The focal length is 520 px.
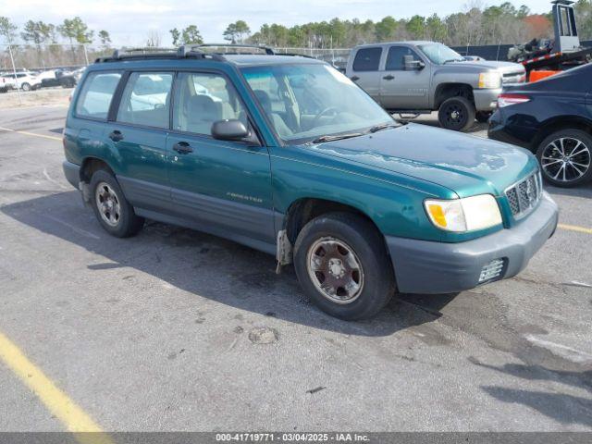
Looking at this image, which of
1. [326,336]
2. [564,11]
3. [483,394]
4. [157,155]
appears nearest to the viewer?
[483,394]

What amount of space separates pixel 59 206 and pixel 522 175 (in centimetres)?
569

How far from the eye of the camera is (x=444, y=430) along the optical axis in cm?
259

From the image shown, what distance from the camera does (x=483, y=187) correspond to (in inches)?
126

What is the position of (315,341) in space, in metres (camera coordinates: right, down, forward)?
(0.13, 0.78, 3.41)

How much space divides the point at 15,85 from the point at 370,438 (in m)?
37.5

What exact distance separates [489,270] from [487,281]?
0.28 ft

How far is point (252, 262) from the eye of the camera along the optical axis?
4750 mm

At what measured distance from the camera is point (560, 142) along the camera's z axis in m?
6.39

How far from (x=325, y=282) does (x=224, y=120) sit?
4.77 feet

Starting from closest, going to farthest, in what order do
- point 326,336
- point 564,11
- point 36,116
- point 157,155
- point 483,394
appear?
point 483,394 → point 326,336 → point 157,155 → point 564,11 → point 36,116

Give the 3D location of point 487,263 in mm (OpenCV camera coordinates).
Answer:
(1141, 245, 3113)

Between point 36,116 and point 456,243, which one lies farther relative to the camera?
point 36,116

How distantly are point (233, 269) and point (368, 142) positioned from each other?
1654 mm

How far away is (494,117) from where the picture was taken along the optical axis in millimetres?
7008

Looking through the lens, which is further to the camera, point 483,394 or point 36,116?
point 36,116

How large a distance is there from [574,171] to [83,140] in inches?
225

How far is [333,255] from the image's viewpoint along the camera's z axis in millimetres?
3596

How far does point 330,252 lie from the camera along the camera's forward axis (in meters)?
3.60

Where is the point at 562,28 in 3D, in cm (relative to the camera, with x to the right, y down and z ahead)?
(582, -422, 1141)

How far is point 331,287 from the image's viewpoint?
144 inches

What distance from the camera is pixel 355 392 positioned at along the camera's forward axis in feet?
9.49

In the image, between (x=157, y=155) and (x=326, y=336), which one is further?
(x=157, y=155)
